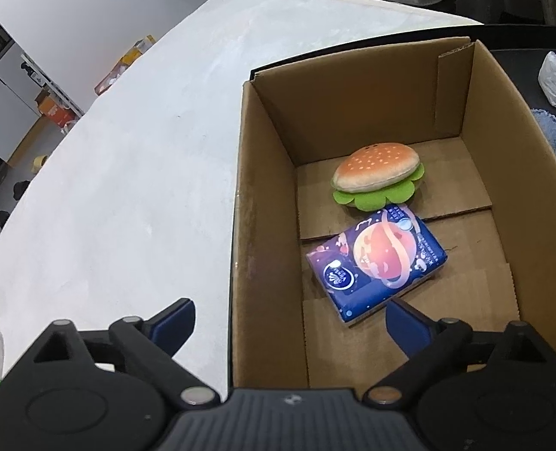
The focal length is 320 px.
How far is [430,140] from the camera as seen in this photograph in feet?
0.727

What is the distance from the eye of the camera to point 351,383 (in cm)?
17.0

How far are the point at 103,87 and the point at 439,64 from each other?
126.7 centimetres

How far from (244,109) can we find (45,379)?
0.516 ft

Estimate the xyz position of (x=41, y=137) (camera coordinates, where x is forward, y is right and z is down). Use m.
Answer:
(1.769, -1.718, -0.633)

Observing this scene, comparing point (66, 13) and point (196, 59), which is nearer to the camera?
point (196, 59)

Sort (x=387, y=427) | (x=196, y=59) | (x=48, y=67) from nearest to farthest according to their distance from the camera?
(x=387, y=427) → (x=196, y=59) → (x=48, y=67)

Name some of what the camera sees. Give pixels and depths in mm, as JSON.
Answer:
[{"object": "blue tissue pack", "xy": [375, 259], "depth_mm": 172}, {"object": "white-covered table", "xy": [123, 179], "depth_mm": 358}, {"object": "cardboard box", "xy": [553, 214], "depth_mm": 105}, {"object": "plush burger", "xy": [375, 176], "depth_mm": 180}]

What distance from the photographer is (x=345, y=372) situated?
0.570 feet

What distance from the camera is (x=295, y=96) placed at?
0.193m

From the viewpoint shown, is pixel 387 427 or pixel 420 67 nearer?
pixel 387 427

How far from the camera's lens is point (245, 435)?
0.046 metres

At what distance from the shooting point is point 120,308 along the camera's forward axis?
0.879 feet

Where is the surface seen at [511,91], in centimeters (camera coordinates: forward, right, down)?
(12.1, 11.9, -7.0)

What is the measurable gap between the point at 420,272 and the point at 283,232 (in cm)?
8.2

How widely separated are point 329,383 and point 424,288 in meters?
0.081

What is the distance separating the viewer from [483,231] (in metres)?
0.180

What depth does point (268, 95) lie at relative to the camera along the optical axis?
192 mm
